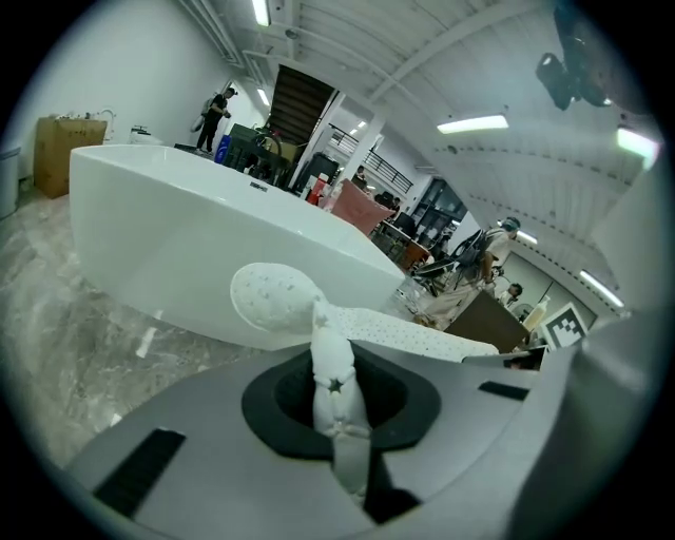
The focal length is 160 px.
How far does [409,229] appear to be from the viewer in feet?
13.59

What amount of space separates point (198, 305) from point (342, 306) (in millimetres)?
503

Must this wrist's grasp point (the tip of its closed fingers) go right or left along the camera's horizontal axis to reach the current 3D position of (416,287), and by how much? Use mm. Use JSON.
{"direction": "right", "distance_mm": 1652}

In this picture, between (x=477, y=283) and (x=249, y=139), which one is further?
(x=249, y=139)

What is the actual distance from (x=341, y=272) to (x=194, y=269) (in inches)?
17.18

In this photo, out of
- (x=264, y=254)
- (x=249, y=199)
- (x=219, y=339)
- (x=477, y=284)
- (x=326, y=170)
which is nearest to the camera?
(x=264, y=254)

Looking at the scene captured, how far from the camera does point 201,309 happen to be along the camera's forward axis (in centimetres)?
43.7

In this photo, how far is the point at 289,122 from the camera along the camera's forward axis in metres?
3.18

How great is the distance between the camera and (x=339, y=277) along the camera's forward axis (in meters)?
0.50

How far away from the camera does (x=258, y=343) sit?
1.908ft

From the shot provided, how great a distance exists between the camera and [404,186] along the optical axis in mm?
5805

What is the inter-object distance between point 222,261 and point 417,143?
4.36 m

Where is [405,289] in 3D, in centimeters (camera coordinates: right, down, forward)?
(117.5, 42.2, 256.4)

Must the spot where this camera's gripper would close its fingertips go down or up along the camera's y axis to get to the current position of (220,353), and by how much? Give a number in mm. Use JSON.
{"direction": "down", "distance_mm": 293}

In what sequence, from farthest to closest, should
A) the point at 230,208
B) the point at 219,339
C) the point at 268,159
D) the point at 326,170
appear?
the point at 326,170 → the point at 268,159 → the point at 219,339 → the point at 230,208

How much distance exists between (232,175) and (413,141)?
397.7cm

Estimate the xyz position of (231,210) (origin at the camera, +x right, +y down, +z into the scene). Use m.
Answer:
(-0.245, -0.127, 0.324)

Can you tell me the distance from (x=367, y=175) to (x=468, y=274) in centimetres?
576.3

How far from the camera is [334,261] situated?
1.522ft

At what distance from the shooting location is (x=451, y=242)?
15.589 feet

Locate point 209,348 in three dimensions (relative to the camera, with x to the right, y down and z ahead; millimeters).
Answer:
(-490, 325, 477)

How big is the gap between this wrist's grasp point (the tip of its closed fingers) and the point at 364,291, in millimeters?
469

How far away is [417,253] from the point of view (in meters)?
4.00

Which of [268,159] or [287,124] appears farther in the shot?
[287,124]

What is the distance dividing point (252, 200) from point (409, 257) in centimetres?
416.4

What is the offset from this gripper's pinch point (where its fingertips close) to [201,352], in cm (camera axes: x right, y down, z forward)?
(-51.1, 27.7, 33.6)
